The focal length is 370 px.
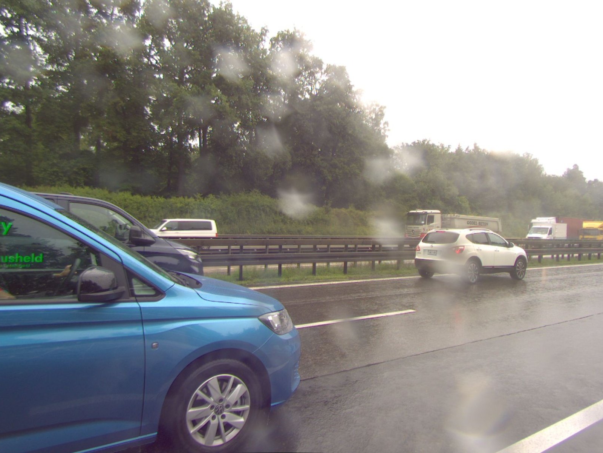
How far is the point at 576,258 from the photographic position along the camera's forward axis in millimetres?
21639

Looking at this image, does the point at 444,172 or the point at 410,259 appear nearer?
the point at 410,259

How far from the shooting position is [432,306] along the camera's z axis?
11.0 m

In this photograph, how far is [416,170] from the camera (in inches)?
3075

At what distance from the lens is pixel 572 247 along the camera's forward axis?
22.1 meters

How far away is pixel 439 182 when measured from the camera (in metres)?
73.7

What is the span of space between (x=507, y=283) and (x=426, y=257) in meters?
3.01

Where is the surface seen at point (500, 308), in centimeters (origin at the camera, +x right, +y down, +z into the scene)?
(622, 246, 1189)

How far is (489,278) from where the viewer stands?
1204 centimetres

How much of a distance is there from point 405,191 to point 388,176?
4.46m

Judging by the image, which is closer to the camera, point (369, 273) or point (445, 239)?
point (445, 239)

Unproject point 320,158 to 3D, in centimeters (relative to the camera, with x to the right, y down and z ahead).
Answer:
(282, -958, 5492)

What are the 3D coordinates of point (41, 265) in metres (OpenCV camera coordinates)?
(-1.38, 0.20, 1.90)

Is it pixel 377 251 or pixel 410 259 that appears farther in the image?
pixel 377 251

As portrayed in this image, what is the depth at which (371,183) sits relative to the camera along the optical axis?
62.3 meters

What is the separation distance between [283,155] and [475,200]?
174 ft

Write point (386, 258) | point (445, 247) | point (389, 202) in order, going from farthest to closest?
point (389, 202), point (386, 258), point (445, 247)

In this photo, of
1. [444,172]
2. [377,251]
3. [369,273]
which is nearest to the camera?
[369,273]

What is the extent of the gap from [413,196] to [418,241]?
205ft

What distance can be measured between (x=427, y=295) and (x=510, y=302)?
3.08 metres

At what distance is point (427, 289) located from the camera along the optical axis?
36.8 feet

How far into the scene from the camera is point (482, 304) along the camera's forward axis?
1169 cm

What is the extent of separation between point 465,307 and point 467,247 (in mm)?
1706
